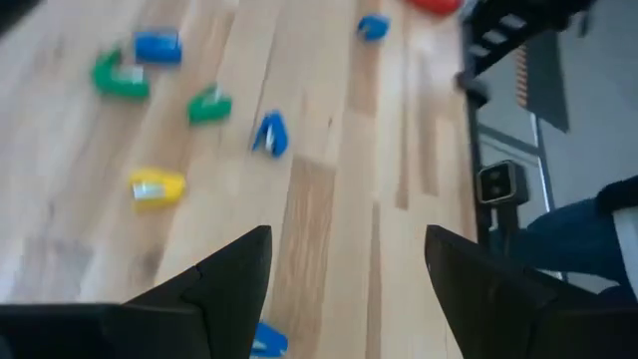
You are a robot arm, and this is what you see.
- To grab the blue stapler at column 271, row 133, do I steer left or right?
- left
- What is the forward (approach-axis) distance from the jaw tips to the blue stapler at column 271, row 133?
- about 20 centimetres
